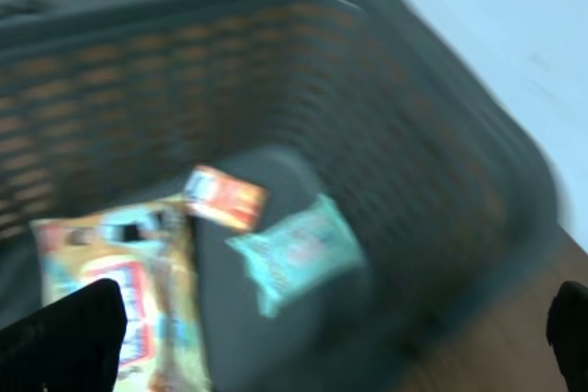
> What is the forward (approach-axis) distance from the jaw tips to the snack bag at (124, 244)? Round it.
0.25 m
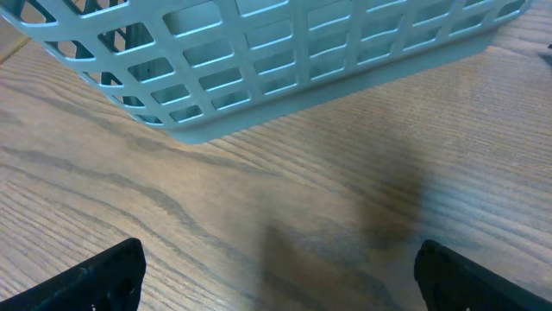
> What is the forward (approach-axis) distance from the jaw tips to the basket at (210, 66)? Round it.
0.10 m
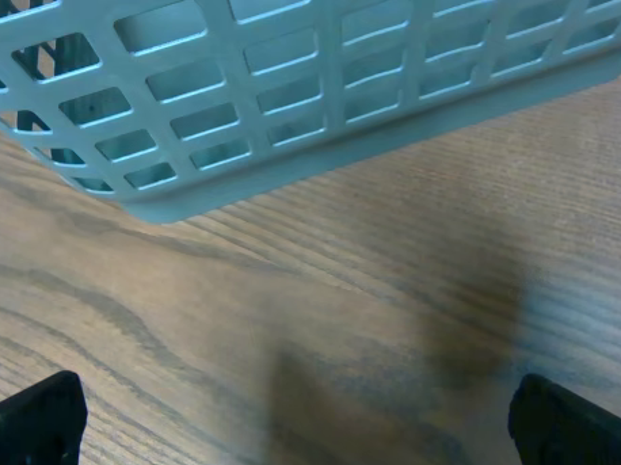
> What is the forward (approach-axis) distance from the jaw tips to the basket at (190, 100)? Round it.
0.10 m
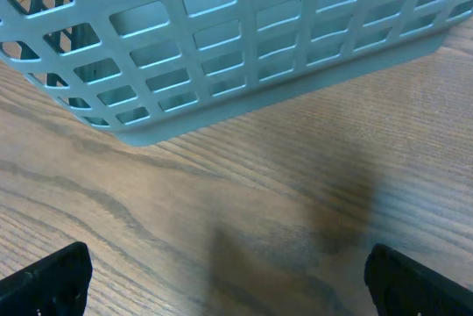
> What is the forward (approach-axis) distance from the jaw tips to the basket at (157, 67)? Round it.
0.10 m
